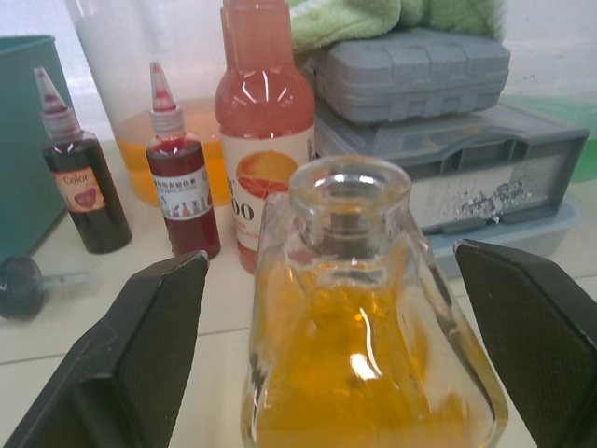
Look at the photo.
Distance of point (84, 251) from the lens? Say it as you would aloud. thirty centimetres
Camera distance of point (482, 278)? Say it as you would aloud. nine centimetres
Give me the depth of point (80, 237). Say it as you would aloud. thirty centimetres
